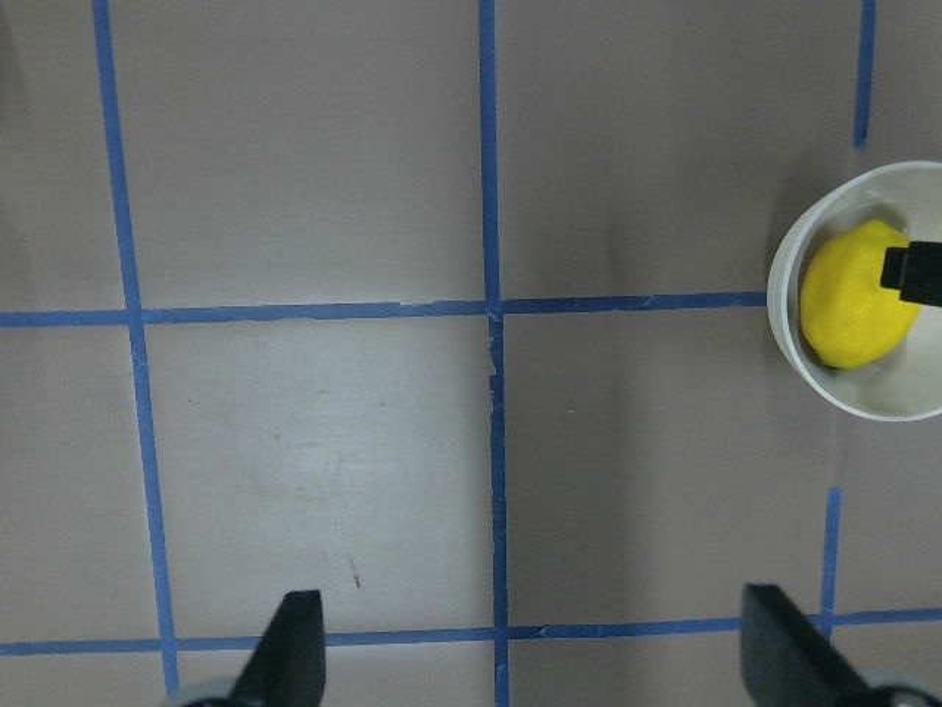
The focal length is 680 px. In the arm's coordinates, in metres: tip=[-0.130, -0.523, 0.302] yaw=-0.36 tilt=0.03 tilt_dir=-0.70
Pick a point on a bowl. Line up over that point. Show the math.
Bowl: at (894, 389)
Going straight down, the gripper lands at: (482, 384)
Gap right in the image ≈ 0.263 m
Gap up in the image ≈ -0.005 m
Image right, in the arm's axes = (cos(yaw), sin(yaw)) = (cos(-0.36), sin(-0.36)) = (0.936, -0.352)
Image up, in the arm's axes = (-sin(yaw), cos(yaw)) = (0.352, 0.936)
Move = gap right × image right + gap up × image up = 0.263 × (0.936, -0.352) + (-0.005) × (0.352, 0.936) = (0.244, -0.097) m
New position = tip + move = (-0.130, -0.523) + (0.244, -0.097) = (0.114, -0.620) m
Length of the move = √(0.244² + (-0.097)²) = 0.263 m
Already lined up (within 0.02 m)? 0.263 ≥ 0.02, so no
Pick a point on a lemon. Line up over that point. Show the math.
Lemon: at (855, 320)
Going straight down, the gripper lands at: (482, 384)
Gap right in the image ≈ 0.225 m
Gap up in the image ≈ 0.042 m
Image right, in the arm's axes = (cos(yaw), sin(yaw)) = (cos(-0.36), sin(-0.36)) = (0.936, -0.352)
Image up, in the arm's axes = (-sin(yaw), cos(yaw)) = (0.352, 0.936)
Move = gap right × image right + gap up × image up = 0.225 × (0.936, -0.352) + 0.042 × (0.352, 0.936) = (0.225, -0.040) m
New position = tip + move = (-0.130, -0.523) + (0.225, -0.040) = (0.095, -0.563) m
Length of the move = √(0.225² + (-0.040)²) = 0.229 m
Already lined up (within 0.02 m)? 0.229 ≥ 0.02, so no
